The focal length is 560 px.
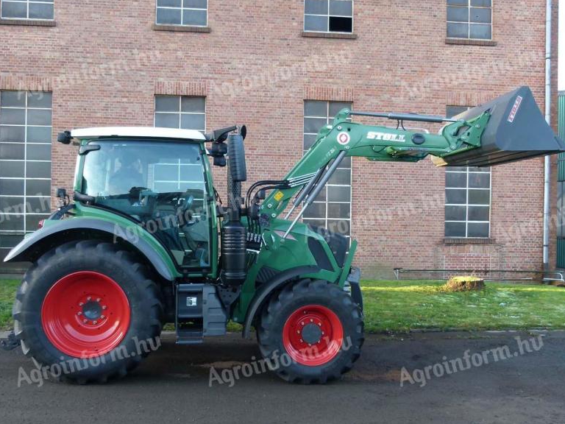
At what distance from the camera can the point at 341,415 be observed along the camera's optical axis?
489 cm

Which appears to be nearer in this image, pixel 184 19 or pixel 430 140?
pixel 430 140

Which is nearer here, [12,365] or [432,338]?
[12,365]

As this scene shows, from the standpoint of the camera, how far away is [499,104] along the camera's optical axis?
6.15 metres

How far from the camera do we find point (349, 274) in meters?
6.73

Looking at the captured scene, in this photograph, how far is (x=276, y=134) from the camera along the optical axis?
13.4m

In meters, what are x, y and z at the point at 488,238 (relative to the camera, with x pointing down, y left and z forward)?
(0.66, -5.09, 14.00)

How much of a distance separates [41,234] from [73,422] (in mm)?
1845

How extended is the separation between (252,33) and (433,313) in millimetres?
7758

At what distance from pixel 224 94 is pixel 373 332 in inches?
286

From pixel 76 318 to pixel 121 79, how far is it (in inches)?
337

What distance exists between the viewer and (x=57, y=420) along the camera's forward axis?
465cm

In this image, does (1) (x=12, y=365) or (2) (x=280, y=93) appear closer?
(1) (x=12, y=365)

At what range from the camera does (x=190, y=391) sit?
546 centimetres

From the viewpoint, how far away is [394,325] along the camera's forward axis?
8.36 meters

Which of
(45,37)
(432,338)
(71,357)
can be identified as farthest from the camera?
(45,37)

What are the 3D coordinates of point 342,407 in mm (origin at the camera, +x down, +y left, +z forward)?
(1756, -539, 5079)

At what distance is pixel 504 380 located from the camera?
237 inches

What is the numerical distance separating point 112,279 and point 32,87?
9048mm

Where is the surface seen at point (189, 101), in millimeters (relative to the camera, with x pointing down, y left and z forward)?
(-2594, 2195, 13301)

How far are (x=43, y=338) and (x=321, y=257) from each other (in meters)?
2.95

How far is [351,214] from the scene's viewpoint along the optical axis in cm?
1369

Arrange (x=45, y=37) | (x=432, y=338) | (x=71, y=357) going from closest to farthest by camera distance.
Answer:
(x=71, y=357), (x=432, y=338), (x=45, y=37)
